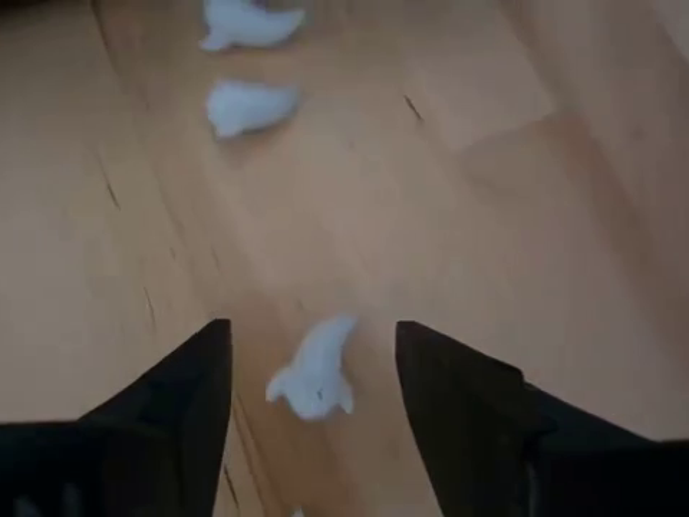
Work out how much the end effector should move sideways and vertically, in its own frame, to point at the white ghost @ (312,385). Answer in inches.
It's 0.2 inches left and 0.9 inches down.
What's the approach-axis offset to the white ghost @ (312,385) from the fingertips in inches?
Something like 0.6 inches.
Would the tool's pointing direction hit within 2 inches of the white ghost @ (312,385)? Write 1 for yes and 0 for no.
1
